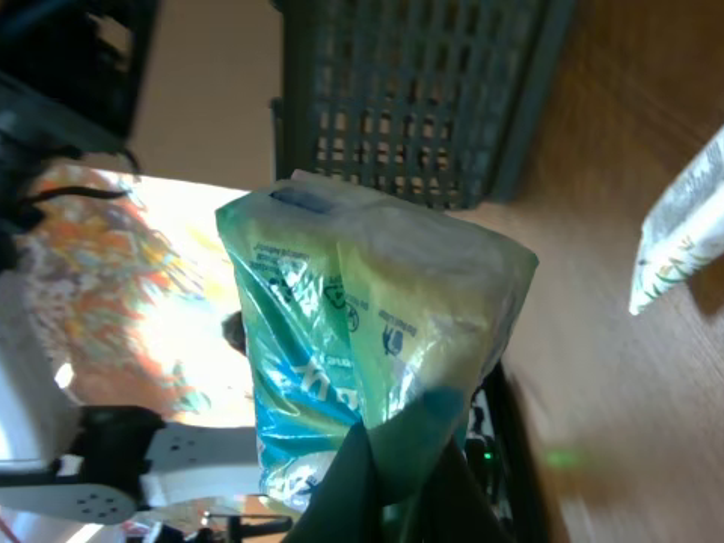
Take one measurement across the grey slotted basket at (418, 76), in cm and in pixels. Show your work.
Actual span: about 28.6 cm
Edge pixels: (273, 104), (542, 104)
Apparent span = 542 - 273 = 269 px
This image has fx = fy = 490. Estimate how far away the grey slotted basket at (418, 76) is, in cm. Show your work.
Distance from the camera = focal length * actual span / apparent span = 490 * 28.6 / 269 = 52.1 cm
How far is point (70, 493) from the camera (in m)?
0.415
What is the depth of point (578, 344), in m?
0.410
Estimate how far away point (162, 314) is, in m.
2.479
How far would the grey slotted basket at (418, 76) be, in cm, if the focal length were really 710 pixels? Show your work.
Distance from the camera = focal length * actual span / apparent span = 710 * 28.6 / 269 = 75.5 cm
